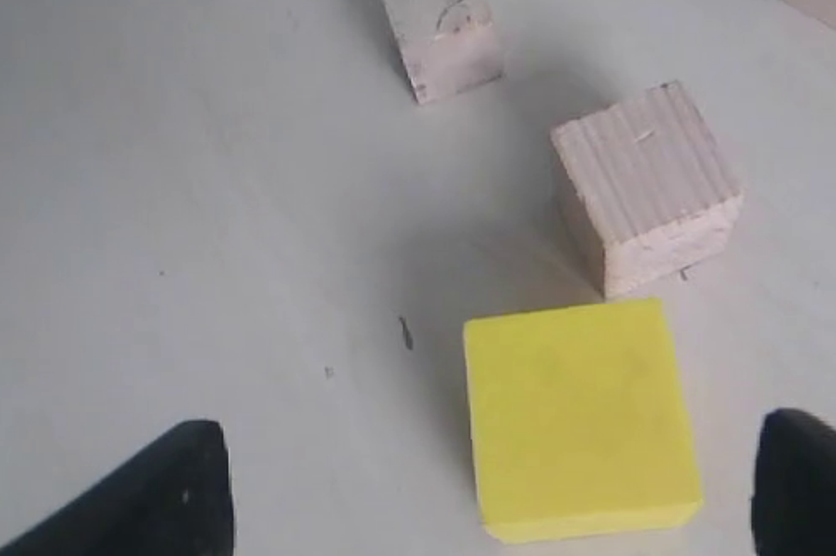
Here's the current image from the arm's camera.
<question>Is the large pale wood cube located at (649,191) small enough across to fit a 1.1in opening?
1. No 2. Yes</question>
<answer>1</answer>
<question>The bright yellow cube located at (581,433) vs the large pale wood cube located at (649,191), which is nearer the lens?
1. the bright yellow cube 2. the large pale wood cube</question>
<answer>1</answer>
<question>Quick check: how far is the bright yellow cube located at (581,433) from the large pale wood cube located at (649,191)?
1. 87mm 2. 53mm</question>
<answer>1</answer>
